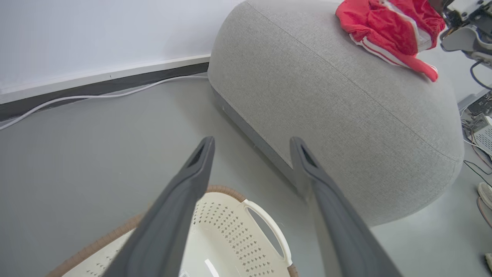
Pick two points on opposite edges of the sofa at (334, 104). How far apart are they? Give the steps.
Actual size ~ 48.6 cm
Edge pixels: (222, 24), (448, 186)
Apparent size = sqrt((448 - 222)**2 + (186 - 24)**2) = 278 px
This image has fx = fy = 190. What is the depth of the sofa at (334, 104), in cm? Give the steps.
Depth = focal length * actual size / apparent size = 190 * 48.6 / 278 = 33.2 cm
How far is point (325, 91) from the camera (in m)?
0.30
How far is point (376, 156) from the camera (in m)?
0.28
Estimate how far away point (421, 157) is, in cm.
25.8
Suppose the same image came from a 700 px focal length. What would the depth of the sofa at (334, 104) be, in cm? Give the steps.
Depth = focal length * actual size / apparent size = 700 * 48.6 / 278 = 122.4 cm
